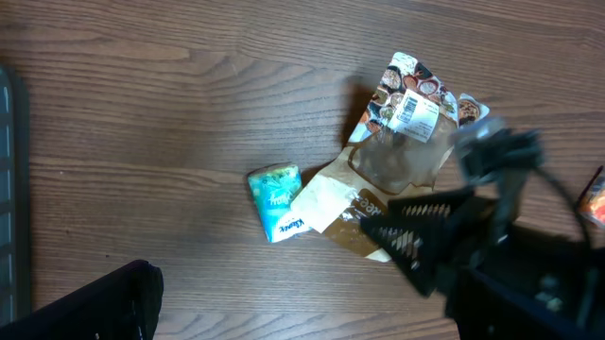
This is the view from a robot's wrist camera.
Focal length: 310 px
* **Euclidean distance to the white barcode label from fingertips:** 0.24 metres
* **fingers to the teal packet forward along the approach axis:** 0.20 metres
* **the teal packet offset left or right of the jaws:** Left 0.03 metres
